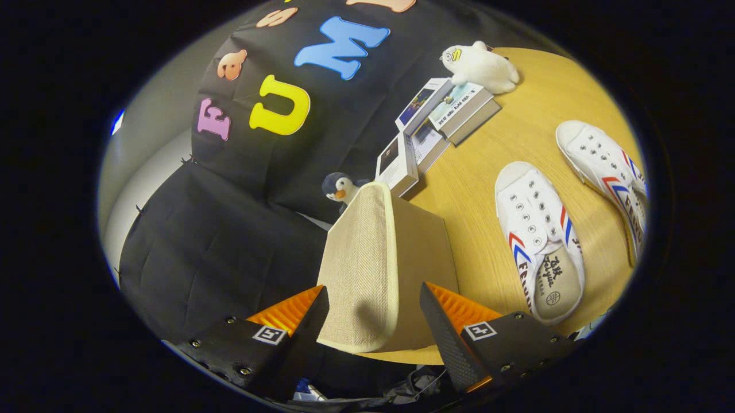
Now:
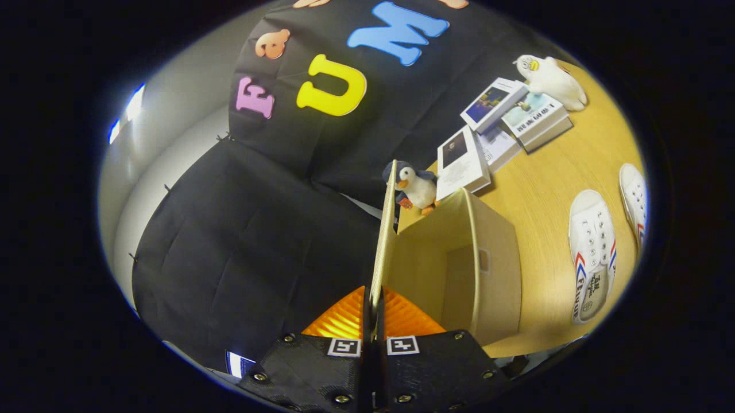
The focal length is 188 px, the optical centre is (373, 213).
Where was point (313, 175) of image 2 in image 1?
[269, 195]
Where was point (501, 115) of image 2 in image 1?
[427, 114]
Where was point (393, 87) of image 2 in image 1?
[335, 102]
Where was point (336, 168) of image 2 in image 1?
[290, 187]
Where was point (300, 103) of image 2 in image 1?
[252, 124]
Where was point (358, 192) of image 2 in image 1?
[313, 210]
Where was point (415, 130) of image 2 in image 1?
[358, 143]
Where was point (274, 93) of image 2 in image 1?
[230, 115]
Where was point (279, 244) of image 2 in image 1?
[239, 262]
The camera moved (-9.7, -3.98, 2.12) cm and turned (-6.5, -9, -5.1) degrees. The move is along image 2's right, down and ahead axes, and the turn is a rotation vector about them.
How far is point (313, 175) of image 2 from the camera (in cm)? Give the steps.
Same point in image 1: (269, 195)
Lens distortion: too large to triangulate
Estimated depth ≈ 114.7 cm
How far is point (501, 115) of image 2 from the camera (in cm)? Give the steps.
Same point in image 1: (427, 114)
Lens distortion: too large to triangulate
Estimated depth ≈ 34.3 cm
